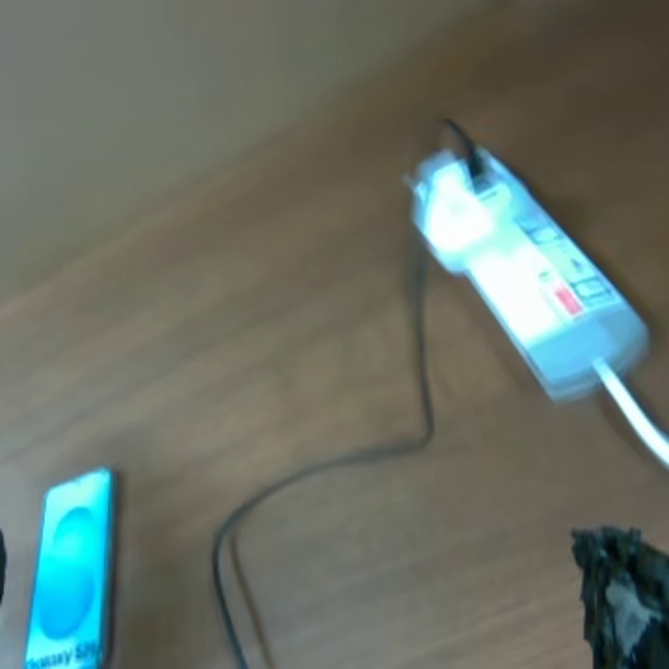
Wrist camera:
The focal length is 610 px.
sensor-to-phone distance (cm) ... 44.1
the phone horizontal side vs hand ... left
